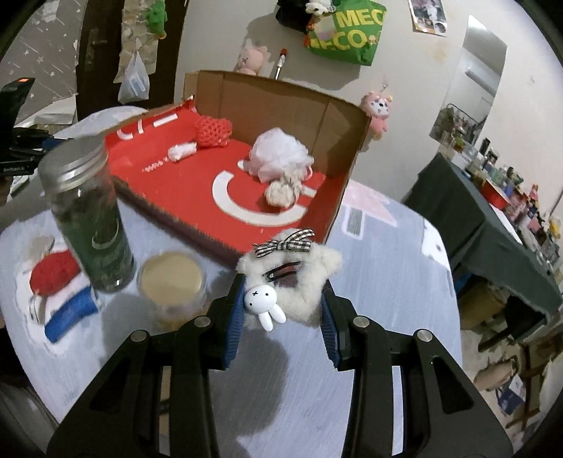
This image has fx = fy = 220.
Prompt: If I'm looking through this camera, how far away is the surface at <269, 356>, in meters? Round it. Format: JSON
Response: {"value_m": 0.15}

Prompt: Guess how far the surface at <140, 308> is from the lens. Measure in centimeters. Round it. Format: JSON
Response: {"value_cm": 15}

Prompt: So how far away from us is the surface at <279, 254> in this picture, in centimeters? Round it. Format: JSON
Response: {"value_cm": 12}

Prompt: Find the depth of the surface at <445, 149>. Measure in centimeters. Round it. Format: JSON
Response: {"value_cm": 88}

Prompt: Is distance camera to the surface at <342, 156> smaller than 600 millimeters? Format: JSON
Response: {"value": true}

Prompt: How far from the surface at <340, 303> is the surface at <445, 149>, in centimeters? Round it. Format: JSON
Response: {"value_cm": 127}

